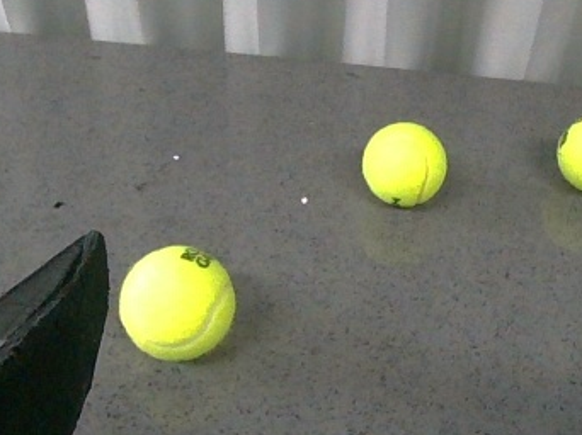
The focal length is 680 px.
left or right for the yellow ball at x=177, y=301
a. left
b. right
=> a
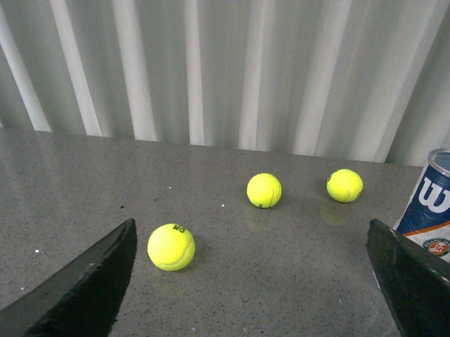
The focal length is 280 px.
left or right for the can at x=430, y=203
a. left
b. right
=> b
